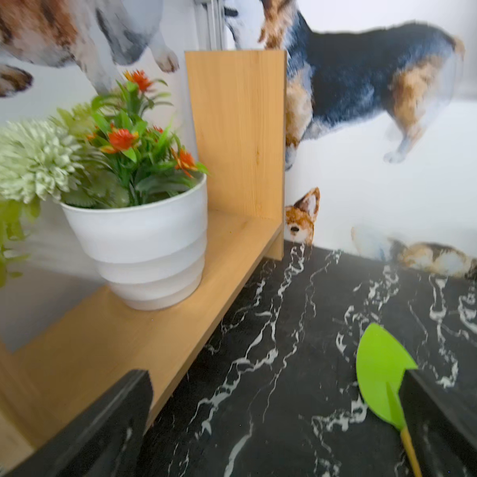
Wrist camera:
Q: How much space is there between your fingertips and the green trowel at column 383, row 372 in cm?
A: 24.6
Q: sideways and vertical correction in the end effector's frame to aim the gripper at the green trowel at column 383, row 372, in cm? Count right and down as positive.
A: (11.6, 17.1)
